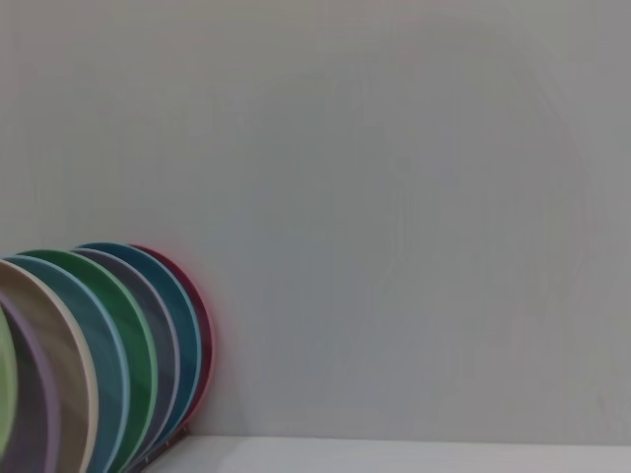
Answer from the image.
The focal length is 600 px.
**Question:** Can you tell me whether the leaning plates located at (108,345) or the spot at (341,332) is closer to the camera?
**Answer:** the leaning plates located at (108,345)

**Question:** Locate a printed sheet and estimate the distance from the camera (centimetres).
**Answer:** I can't answer that: there isn't a printed sheet in the photo.

